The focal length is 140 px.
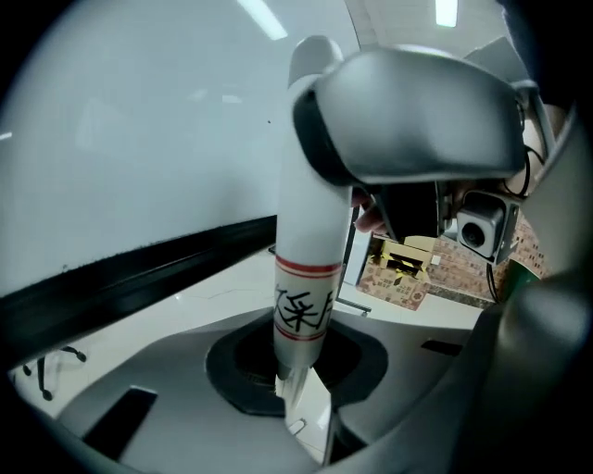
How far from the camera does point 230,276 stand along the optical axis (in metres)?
1.266

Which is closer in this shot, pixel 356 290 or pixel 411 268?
pixel 411 268

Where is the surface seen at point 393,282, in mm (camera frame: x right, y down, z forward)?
(871, 441, 1000)

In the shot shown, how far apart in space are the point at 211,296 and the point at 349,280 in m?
1.249

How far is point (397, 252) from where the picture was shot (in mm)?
961

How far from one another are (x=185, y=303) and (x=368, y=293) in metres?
1.557

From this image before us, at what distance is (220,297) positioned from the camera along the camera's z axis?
991 mm

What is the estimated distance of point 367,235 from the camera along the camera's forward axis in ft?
3.643

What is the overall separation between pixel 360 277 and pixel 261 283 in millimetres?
924

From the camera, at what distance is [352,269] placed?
4.049 feet

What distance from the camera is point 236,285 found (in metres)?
1.158

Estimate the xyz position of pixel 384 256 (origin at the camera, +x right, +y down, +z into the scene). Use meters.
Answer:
(0.764, 0.211, 1.019)

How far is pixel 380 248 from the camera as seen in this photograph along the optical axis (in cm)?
119.2

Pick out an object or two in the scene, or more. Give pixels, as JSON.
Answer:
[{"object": "white broom handle", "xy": [305, 269]}]

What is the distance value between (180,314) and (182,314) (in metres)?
0.014

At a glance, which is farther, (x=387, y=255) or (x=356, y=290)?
(x=356, y=290)

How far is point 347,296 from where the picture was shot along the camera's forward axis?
3.693 feet
